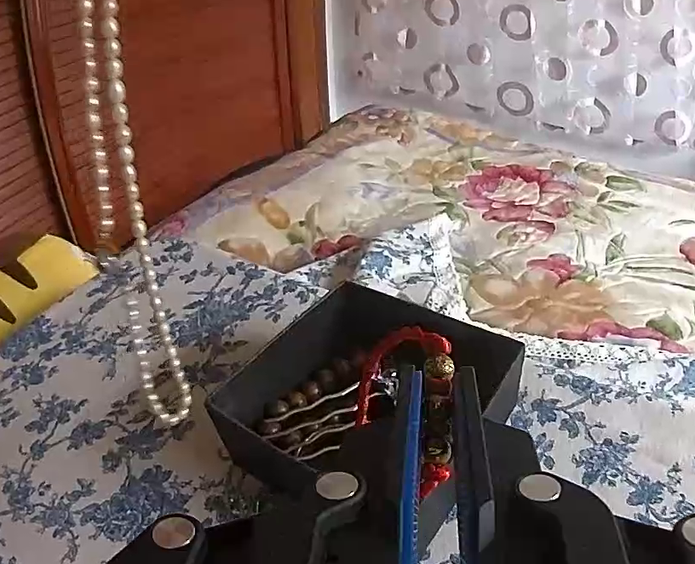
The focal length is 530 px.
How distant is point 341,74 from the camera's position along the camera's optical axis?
2356 millimetres

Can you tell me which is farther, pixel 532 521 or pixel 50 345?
pixel 50 345

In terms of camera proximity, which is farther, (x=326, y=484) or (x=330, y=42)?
(x=330, y=42)

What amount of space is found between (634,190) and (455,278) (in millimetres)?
599

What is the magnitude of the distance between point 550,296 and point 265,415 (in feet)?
2.109

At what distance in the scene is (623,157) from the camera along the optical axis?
6.077 feet

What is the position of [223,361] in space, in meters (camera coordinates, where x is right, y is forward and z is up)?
(-0.092, 0.377, -0.059)

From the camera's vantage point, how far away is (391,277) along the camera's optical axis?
0.850m

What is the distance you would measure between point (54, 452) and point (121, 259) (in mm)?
242

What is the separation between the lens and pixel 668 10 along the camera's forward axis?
145.0 cm

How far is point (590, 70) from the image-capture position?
174.3 centimetres

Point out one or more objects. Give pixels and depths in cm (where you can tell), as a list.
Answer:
- black tray (491, 362)
- pearl necklace (108, 39)
- blue-flowered cloth (14, 447): 31.5 cm

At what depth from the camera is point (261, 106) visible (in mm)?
1345

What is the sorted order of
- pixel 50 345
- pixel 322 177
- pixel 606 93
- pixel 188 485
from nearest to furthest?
pixel 188 485 < pixel 50 345 < pixel 322 177 < pixel 606 93

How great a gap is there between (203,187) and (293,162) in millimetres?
232

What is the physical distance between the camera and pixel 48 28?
0.758 meters

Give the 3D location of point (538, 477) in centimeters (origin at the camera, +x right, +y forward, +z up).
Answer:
(3.0, 7.8, -3.3)

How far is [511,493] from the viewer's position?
7.7 cm
